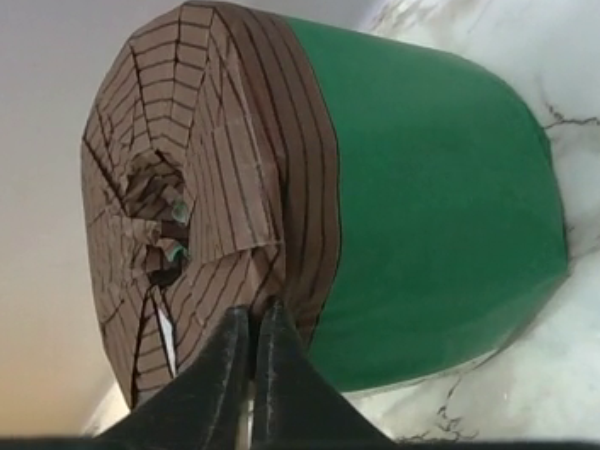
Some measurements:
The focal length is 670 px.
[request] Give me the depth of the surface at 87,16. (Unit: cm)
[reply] Around 23.4 centimetres.
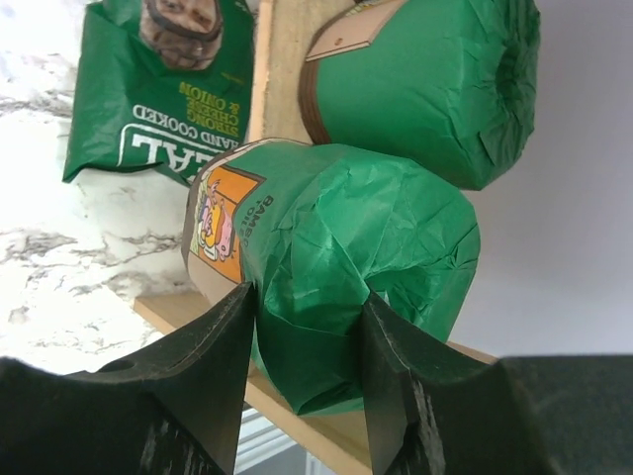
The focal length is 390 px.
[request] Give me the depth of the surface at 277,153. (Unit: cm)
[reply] Around 17.0 centimetres.
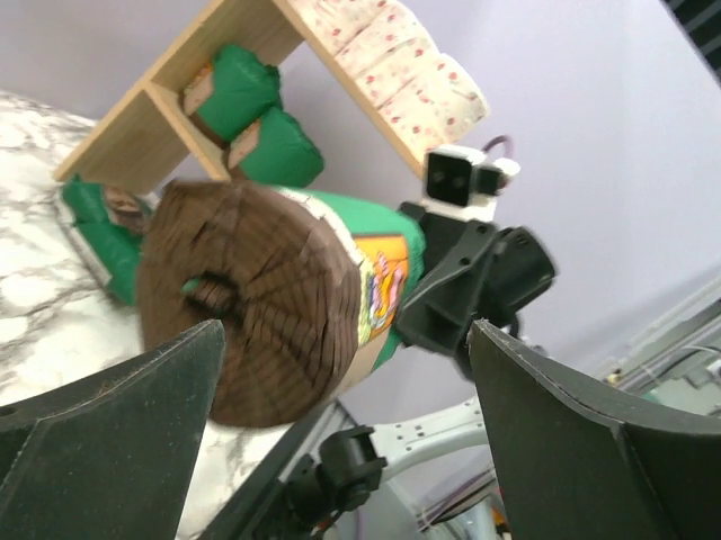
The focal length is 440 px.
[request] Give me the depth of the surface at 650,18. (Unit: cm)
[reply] Around 79.2 centimetres.
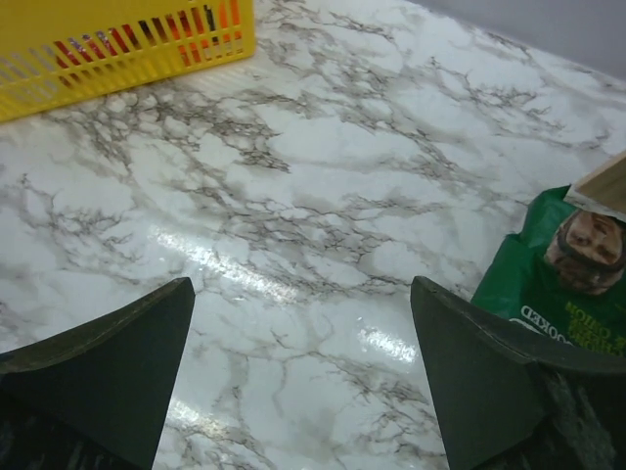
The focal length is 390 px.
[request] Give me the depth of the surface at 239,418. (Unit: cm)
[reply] Around 40.1 centimetres.
